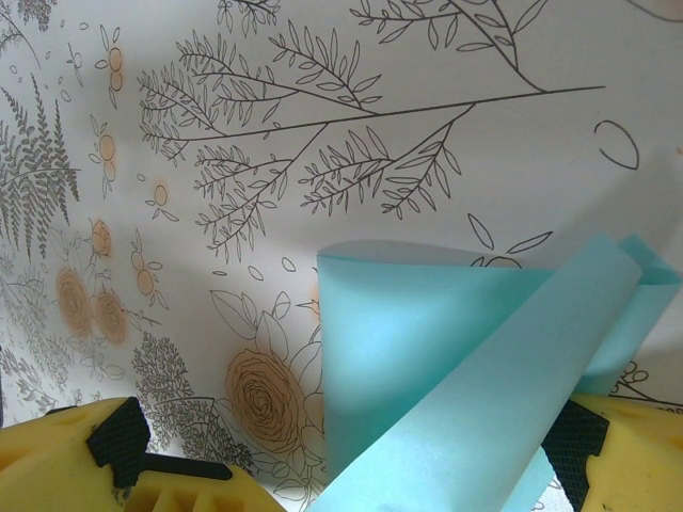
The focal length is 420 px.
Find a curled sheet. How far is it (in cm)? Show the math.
Pixel: (454, 363)
Edge pixels: (323, 374), (618, 374)
Span in the image = 618 - 323 = 295 px
True span ≈ 7.7 cm
Depth = focal length · true span / span in the image = 420 · 7.7 / 295 = 11.0 cm
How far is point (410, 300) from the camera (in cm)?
10.5
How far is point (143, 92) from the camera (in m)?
0.160
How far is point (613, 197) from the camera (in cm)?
7.9
